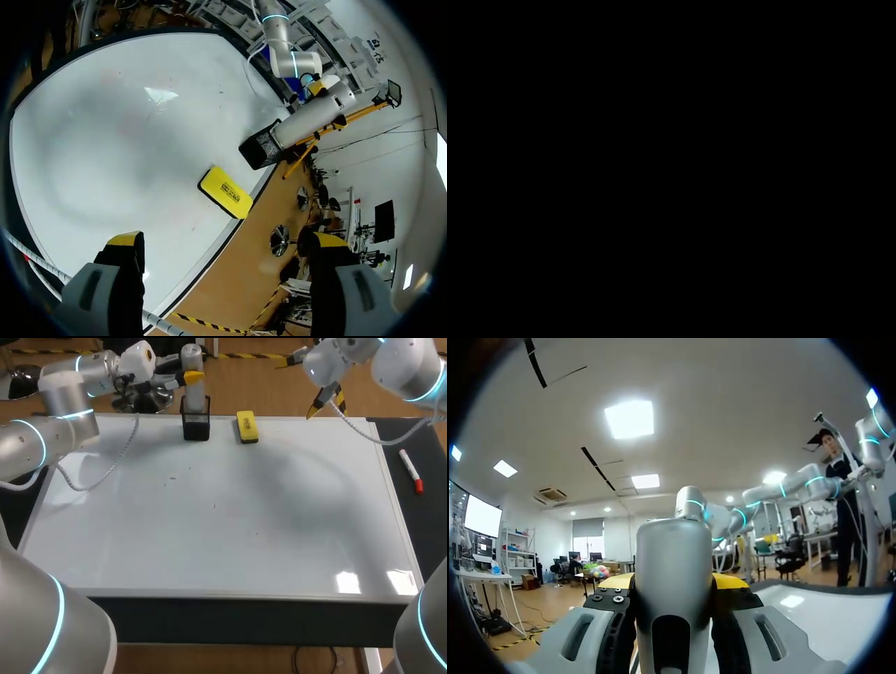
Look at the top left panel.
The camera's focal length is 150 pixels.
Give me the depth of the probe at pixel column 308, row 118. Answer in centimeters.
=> That's 21.2 cm.
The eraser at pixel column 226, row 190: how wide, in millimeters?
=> 55 mm
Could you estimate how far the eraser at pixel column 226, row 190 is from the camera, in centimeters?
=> Looks like 26.7 cm.
